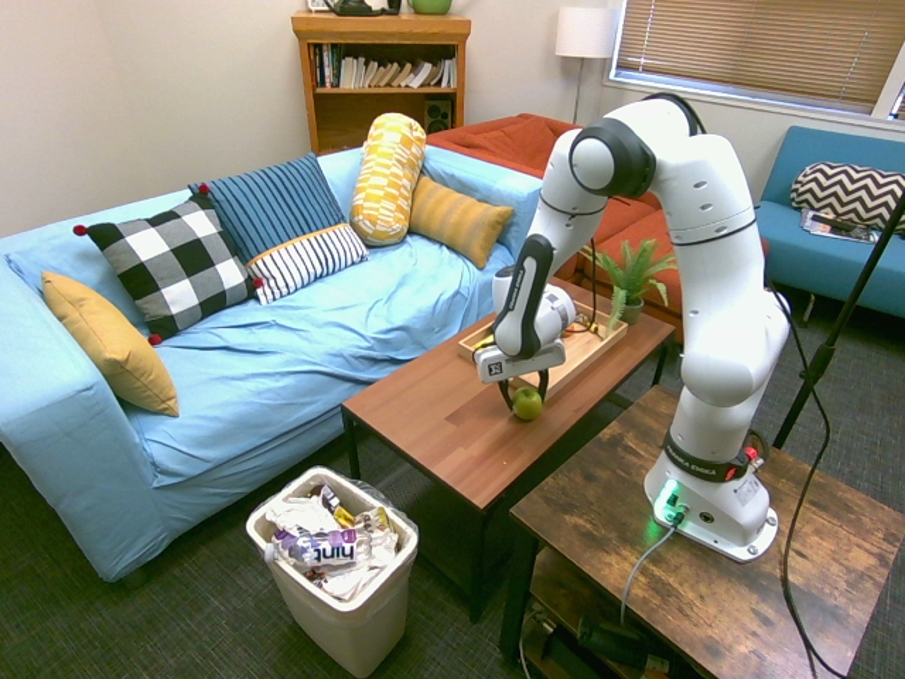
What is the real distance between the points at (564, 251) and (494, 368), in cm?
37.0
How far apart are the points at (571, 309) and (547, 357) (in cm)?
17.6
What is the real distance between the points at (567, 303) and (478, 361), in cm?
24.3
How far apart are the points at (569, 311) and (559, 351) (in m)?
0.167
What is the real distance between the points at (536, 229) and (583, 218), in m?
0.081
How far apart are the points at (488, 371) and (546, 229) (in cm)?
39.0
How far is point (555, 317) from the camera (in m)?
1.060
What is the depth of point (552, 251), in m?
0.931
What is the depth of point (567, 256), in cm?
94.8
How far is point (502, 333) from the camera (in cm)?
105.3
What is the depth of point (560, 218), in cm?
92.2
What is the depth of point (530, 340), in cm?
102.2
